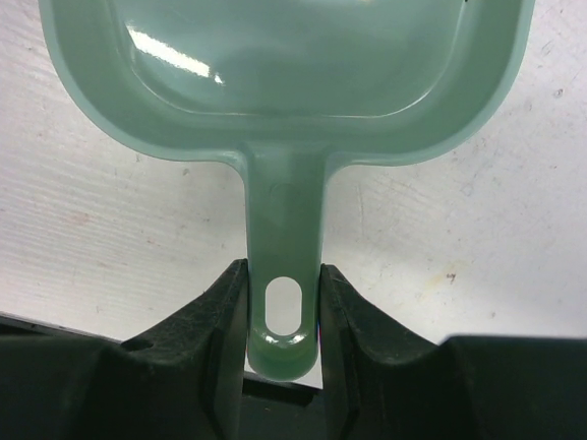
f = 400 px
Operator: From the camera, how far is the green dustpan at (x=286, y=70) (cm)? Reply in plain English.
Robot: Measured from the camera, the green dustpan at (x=286, y=70) is 14.7 centimeters away.
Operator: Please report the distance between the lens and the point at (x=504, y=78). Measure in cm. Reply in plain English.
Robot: Along the camera's viewing axis, the point at (x=504, y=78) is 11.9 centimeters out.
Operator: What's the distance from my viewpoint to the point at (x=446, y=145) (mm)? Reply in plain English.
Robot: The point at (x=446, y=145) has a depth from the camera of 126 millimeters.
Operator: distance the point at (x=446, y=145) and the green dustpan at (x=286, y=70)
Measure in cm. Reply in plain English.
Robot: The straight-line distance between the point at (x=446, y=145) and the green dustpan at (x=286, y=70) is 6.3 centimeters.
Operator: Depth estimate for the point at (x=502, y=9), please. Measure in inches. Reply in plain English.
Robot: The point at (x=502, y=9) is at a depth of 4.9 inches.
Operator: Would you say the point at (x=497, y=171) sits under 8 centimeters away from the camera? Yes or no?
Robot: No
